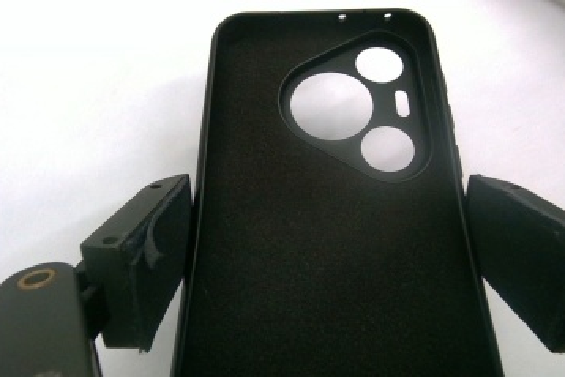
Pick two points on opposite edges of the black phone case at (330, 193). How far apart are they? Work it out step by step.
Physical size ≈ 7.1 cm
Endpoints: (198, 193), (461, 193)
Apparent size = 461 − 198 = 263 px
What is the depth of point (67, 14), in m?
0.192
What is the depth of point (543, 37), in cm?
21.7
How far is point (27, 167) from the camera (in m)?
0.145
